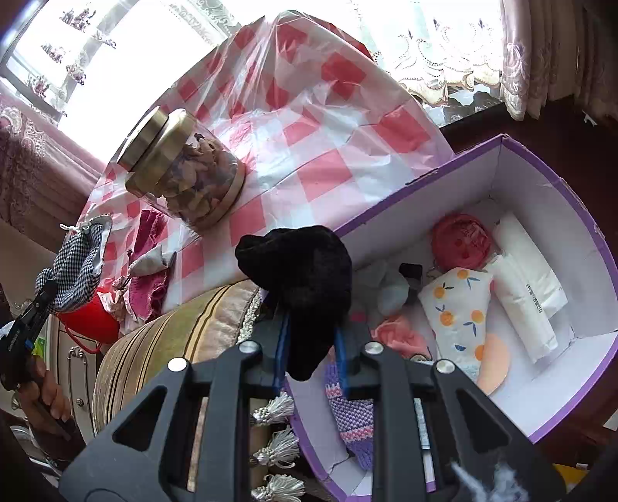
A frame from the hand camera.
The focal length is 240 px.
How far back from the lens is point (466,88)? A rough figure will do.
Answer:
~752 millimetres
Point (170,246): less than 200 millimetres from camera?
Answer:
no
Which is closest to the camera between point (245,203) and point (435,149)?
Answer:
point (435,149)
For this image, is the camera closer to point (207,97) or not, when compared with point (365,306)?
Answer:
no
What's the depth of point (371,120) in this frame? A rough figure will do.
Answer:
~249 millimetres
